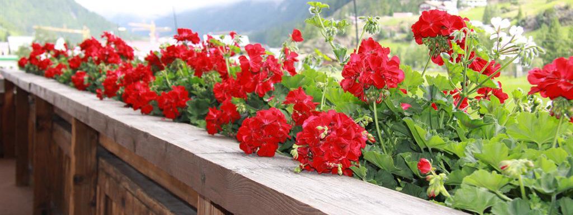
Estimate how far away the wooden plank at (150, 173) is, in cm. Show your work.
Edge pixels: (98, 136), (197, 201)
True span ≈ 33.9 cm
Span in the image = √((197 − 98)² + (201 − 136)²) = 118 px
Focal length ≈ 540 px
Distance = focal length × true span ÷ span in the image = 540 × 33.9 ÷ 118 = 155.1 cm
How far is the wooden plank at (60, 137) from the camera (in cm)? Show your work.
Edge pixels: (54, 122), (70, 155)
True span ≈ 18.9 cm
Span in the image = √((70 − 54)² + (155 − 122)²) = 37 px
Distance = focal length × true span ÷ span in the image = 540 × 18.9 ÷ 37 = 275.8 cm
